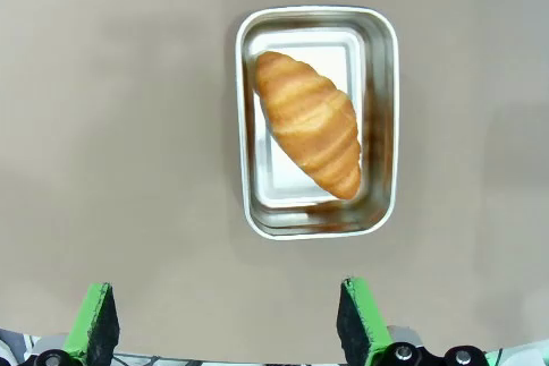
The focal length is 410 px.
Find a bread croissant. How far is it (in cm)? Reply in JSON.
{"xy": [311, 115], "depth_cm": 31.2}
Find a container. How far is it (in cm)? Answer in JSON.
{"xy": [346, 42], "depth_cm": 33.7}
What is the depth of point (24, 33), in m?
0.35
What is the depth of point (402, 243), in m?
0.39
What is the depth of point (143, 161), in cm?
37.7
